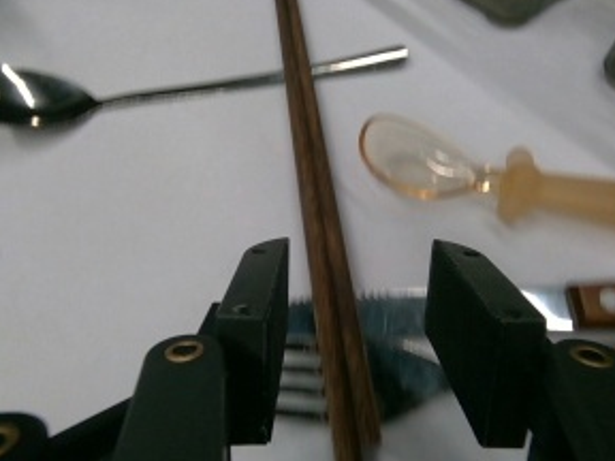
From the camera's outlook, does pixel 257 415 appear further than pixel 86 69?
No

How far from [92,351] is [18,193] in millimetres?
79

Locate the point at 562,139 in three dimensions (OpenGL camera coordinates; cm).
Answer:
(9.3, 3.3, -16.7)

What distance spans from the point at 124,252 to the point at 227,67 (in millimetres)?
94

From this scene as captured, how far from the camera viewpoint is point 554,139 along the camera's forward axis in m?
0.167

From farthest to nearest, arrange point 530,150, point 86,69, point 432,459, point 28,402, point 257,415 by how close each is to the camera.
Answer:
point 86,69
point 530,150
point 28,402
point 432,459
point 257,415

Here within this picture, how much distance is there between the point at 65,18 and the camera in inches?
9.36

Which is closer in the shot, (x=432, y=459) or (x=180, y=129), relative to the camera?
(x=432, y=459)

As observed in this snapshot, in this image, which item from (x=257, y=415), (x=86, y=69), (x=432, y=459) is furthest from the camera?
(x=86, y=69)

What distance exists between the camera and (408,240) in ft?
0.506

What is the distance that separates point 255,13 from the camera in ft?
0.727

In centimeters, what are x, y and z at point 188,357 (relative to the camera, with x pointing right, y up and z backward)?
(-1.7, -1.8, -6.7)

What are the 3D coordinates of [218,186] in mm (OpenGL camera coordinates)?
(-33, 16, -174)

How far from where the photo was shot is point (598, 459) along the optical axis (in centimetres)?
4.7

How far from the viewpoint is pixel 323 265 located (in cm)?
15.1

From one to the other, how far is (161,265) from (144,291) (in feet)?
0.034

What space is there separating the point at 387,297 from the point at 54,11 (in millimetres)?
227

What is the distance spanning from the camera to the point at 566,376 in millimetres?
60

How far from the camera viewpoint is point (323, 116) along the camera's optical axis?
0.185 metres

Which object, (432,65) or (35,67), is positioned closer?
(432,65)

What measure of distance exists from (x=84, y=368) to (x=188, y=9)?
0.570 ft

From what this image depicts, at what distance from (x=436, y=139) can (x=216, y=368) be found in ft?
0.445

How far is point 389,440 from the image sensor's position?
0.124m
